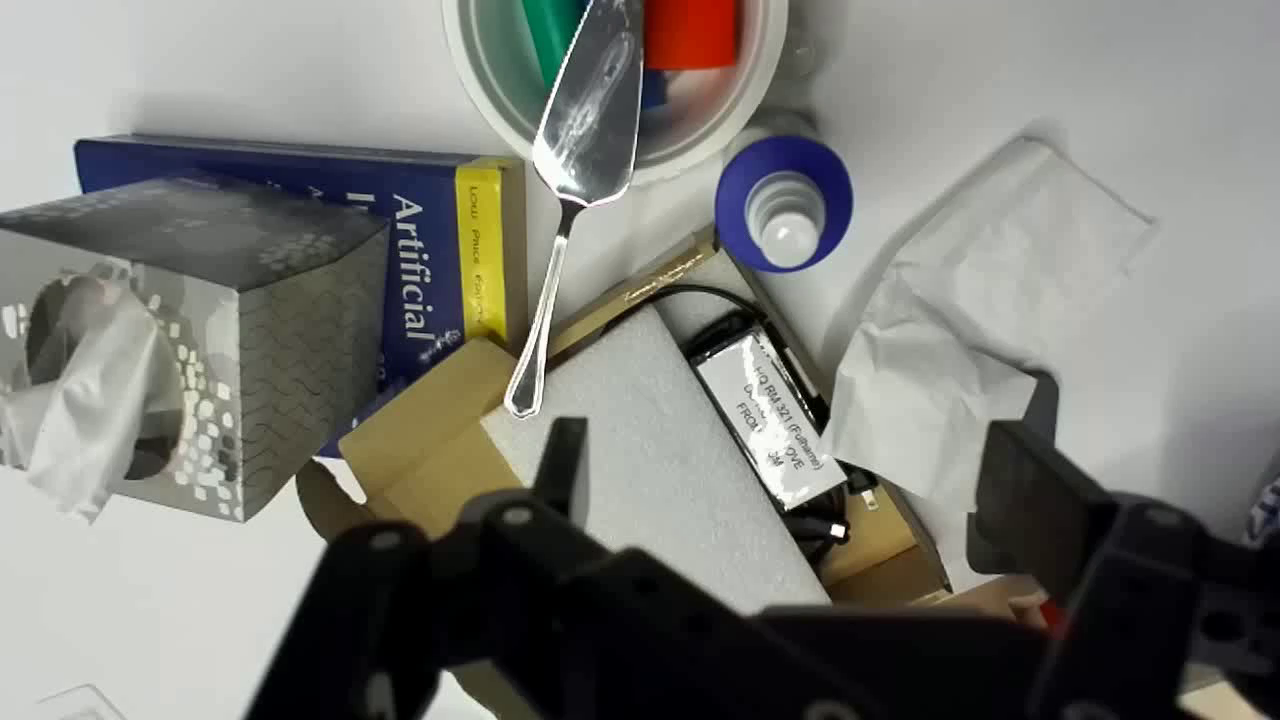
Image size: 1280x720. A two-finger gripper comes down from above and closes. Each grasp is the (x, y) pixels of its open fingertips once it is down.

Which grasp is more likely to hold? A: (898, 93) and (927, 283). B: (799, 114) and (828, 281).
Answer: B

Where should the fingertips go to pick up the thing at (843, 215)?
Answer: [[777, 120], [806, 305]]

